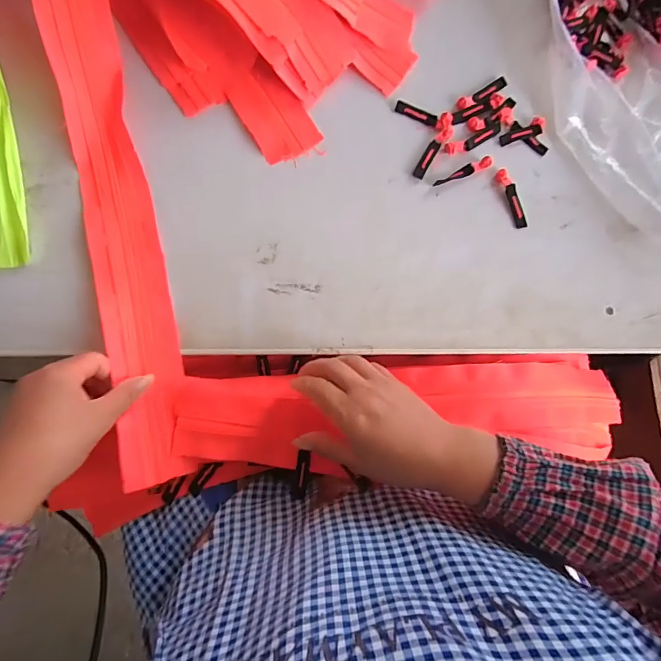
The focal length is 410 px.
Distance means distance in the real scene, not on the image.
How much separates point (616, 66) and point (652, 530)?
0.482 meters

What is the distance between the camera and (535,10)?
1.479 ft

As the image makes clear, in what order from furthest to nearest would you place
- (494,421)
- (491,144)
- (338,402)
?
1. (491,144)
2. (494,421)
3. (338,402)

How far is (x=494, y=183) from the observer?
439mm

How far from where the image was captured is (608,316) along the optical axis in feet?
1.416

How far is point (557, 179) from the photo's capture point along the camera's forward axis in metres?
0.444

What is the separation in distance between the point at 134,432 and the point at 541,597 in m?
0.325

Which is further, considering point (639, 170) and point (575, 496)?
point (639, 170)

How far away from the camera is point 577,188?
443 mm

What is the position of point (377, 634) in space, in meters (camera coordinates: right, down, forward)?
(0.025, 0.162, 0.219)

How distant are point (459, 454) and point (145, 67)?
0.471m

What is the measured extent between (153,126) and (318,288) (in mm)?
233

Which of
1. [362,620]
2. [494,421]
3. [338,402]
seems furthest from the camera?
[494,421]

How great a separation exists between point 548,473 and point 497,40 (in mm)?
464

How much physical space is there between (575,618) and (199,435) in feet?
1.000

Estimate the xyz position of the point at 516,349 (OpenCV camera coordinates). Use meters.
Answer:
(0.192, 0.020, 0.422)

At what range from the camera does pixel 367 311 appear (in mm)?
413

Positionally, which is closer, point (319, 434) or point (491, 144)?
point (319, 434)

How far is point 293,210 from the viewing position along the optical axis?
420mm

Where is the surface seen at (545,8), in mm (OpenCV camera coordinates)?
(234, -351, 447)

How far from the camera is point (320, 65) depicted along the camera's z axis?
1.387 ft

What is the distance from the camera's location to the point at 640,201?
42.5 centimetres

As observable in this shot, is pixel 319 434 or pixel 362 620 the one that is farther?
pixel 319 434
